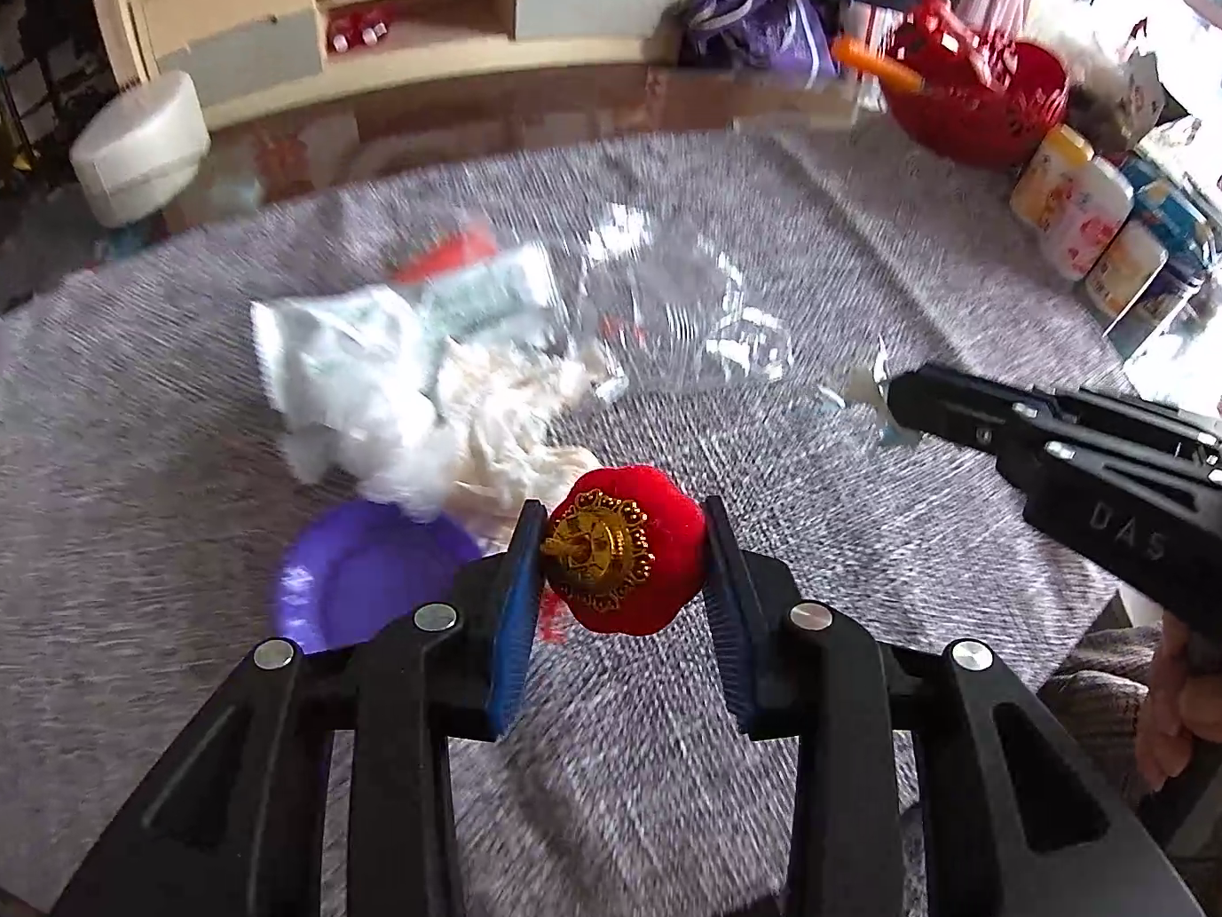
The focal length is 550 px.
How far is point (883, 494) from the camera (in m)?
0.218
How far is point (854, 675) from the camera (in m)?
0.061
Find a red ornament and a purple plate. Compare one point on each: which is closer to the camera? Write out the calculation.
Red ornament: pixel (625, 561), depth ≈ 9.9 cm
Purple plate: pixel (367, 579), depth ≈ 16.8 cm
Comparison: 9.9 < 16.8
Closer: red ornament
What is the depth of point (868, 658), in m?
0.063
